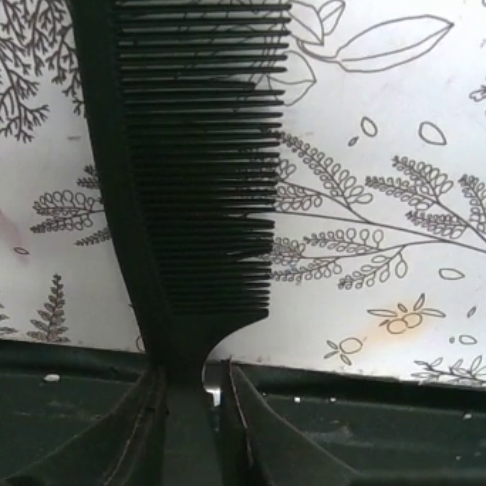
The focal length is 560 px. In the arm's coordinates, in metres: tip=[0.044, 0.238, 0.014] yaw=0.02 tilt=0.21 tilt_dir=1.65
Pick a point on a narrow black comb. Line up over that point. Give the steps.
Narrow black comb: at (198, 147)
Going straight down, the gripper lands at: (193, 373)
Error right in the picture ≈ 0.001 m
Error up in the picture ≈ 0.064 m
Picture right, in the arm's axes = (cos(yaw), sin(yaw)) = (cos(0.02), sin(0.02)) = (1.000, 0.020)
Picture up, in the arm's axes = (-sin(yaw), cos(yaw)) = (-0.020, 1.000)
Move = error right × picture right + error up × picture up = 0.001 × (1.000, 0.020) + 0.064 × (-0.020, 1.000) = (0.000, 0.064) m
New position = tip + move = (0.044, 0.238) + (0.000, 0.064) = (0.044, 0.302) m
Distance to move = √(0.000² + 0.064²) = 0.064 m
Lined up already (within 0.02 m)? 0.064 ≥ 0.02, so no
